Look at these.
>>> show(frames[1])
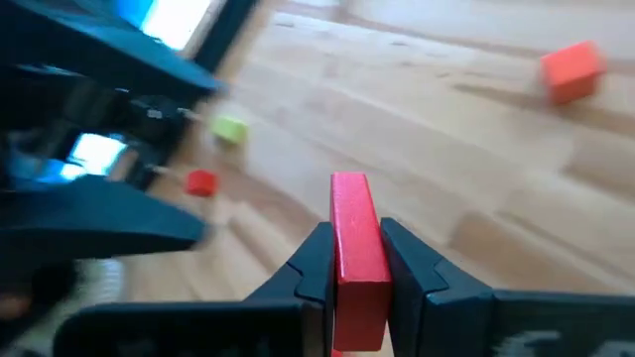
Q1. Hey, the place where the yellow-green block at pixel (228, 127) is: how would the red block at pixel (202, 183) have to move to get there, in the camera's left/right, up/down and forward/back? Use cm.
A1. right: 3.1 cm, up: 8.5 cm and forward: 2.6 cm

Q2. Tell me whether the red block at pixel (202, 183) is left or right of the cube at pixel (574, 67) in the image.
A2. left

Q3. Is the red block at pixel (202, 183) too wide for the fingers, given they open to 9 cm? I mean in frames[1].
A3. no

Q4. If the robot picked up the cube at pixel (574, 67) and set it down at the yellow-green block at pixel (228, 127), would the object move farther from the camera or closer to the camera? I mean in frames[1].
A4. farther

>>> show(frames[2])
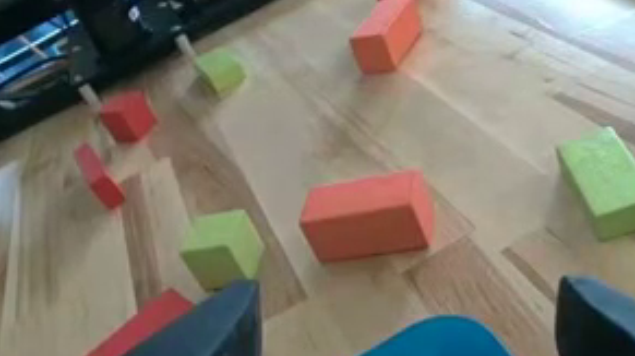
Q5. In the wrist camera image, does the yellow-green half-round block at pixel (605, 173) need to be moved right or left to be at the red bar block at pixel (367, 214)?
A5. left

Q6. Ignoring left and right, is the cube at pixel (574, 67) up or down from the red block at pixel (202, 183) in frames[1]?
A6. up

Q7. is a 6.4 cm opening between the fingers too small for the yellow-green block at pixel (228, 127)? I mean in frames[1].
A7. no

